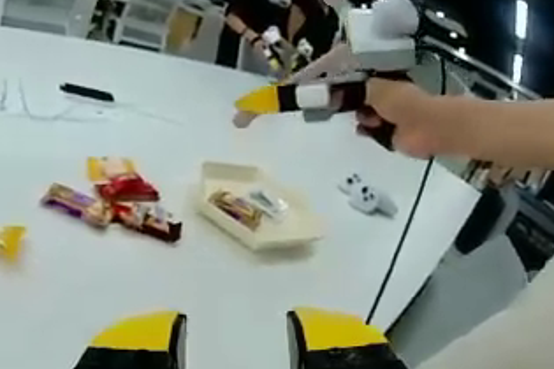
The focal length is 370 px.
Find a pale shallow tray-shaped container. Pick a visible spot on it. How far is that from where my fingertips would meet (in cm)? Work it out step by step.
Where the fingertips would meet: at (223, 280), depth ≈ 12.4 cm
Pale shallow tray-shaped container: at (285, 238), depth ≈ 50.0 cm
Forward = object depth - fingertip depth = 50.0 - 12.4 = 37.6 cm
Right of the fingertips ≈ 7.8 cm
Down from the fingertips ≈ 8.9 cm
Straight-line distance = √(forward² + right² + down²) = √(37.6² + 7.8² + 8.9²) = 39.4 cm
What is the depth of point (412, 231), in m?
0.762
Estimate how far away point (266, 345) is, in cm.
33.8
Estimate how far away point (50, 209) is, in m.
0.391
